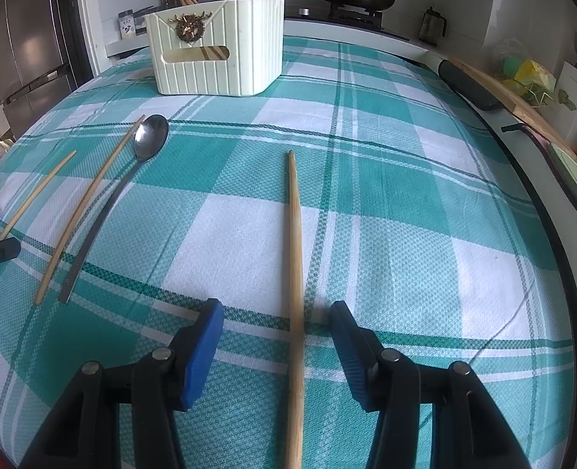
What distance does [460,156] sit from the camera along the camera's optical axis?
0.765 feet

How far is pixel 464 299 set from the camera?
0.131 metres

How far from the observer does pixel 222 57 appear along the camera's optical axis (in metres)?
0.232

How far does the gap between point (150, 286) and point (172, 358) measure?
7.0cm

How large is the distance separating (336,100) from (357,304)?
0.833 ft

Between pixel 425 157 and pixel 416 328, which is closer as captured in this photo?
pixel 416 328

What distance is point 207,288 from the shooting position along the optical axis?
5.04 inches

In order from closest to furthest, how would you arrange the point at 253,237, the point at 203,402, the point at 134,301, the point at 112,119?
the point at 203,402, the point at 134,301, the point at 253,237, the point at 112,119

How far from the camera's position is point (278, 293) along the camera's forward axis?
0.425 feet

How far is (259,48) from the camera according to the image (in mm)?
230

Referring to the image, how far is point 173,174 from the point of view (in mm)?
181

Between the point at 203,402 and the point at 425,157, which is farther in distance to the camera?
the point at 425,157

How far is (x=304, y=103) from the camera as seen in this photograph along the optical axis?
0.873ft

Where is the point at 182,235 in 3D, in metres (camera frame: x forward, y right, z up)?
(0.147, -0.065, -0.001)

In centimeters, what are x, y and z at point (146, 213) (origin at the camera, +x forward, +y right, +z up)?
(15.6, -9.9, 1.5)

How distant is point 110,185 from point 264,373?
186mm

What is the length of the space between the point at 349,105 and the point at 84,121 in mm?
372

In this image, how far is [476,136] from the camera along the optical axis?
28.0cm

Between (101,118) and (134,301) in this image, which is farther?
(101,118)

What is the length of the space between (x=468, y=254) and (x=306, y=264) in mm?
123

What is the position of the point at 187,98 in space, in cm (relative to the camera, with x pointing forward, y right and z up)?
(27.1, -12.6, 17.5)

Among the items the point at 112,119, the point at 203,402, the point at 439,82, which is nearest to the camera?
the point at 203,402

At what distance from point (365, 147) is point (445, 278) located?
0.444ft
